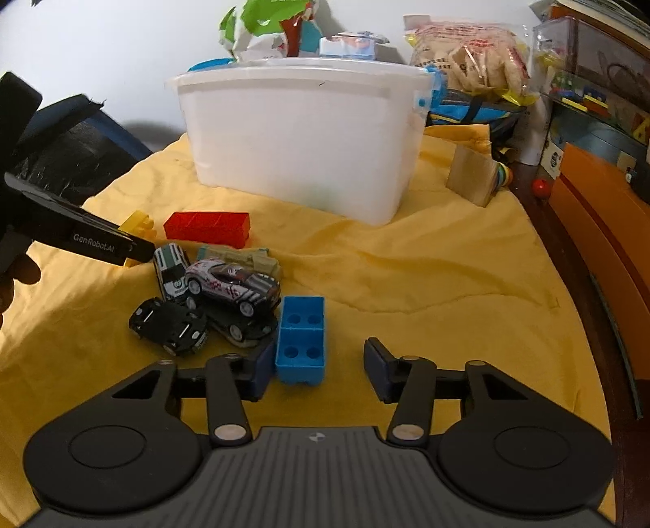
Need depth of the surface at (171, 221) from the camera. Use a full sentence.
The camera sees the surface at (171, 221) at a depth of 239 millimeters.

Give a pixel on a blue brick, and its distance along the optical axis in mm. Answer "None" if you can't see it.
(301, 339), 139 millimeters

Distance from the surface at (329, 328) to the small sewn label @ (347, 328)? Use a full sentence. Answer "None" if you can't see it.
None

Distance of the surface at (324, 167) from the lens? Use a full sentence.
From the viewpoint of this photo, the surface at (324, 167) is 253 millimeters away.

